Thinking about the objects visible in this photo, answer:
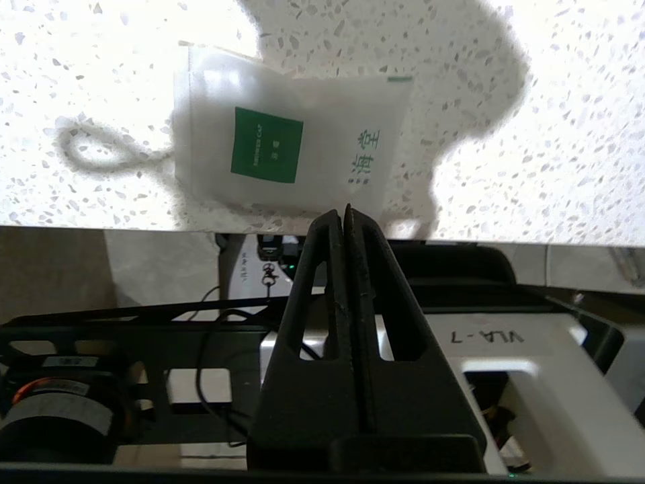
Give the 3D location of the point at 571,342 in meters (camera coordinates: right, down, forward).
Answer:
(0.205, 0.083, 0.366)

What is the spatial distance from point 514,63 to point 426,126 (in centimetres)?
4.4

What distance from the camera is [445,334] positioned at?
36.3 cm

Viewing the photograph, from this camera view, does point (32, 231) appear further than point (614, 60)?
Yes

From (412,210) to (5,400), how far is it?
1.217ft

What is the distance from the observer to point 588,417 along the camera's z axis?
12.10 inches

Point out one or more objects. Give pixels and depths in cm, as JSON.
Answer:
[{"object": "sachet", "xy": [290, 144], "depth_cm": 17.9}]

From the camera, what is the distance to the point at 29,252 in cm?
80.3

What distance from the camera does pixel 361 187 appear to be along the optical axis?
0.197 meters

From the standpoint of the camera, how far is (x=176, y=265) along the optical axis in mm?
1262

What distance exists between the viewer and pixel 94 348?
34.8cm

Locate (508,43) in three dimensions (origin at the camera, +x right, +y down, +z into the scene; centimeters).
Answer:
(7.7, -8.3, 18.6)

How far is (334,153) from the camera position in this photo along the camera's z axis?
184mm

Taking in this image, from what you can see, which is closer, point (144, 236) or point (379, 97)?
point (379, 97)

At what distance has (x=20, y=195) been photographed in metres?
0.200

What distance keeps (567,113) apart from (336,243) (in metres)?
0.151

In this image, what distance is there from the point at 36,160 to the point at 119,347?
0.663 feet

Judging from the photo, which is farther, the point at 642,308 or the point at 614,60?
the point at 642,308
